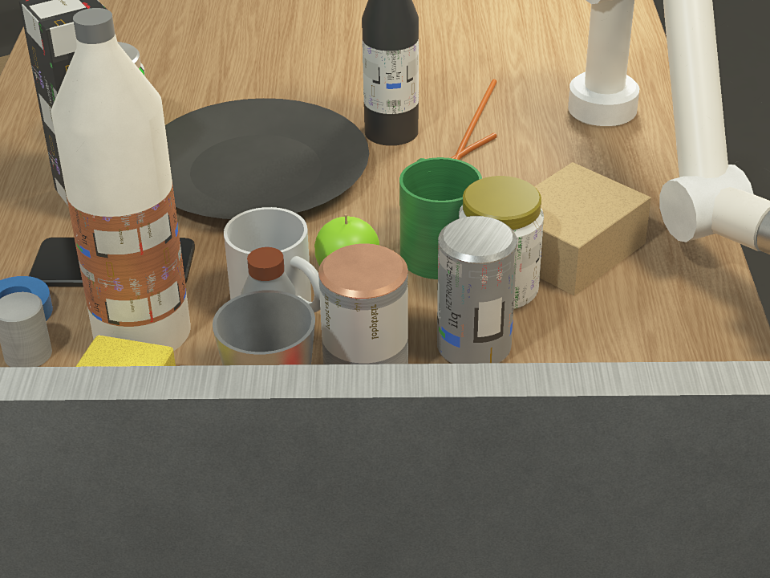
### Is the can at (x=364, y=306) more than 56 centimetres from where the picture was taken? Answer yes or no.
Yes.

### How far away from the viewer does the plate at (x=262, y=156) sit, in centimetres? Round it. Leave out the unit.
145

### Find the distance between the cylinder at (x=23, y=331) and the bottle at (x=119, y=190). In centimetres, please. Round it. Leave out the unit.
17

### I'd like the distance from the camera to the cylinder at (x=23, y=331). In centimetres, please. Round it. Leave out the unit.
116

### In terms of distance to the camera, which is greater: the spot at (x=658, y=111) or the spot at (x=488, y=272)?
spot at (x=658, y=111)

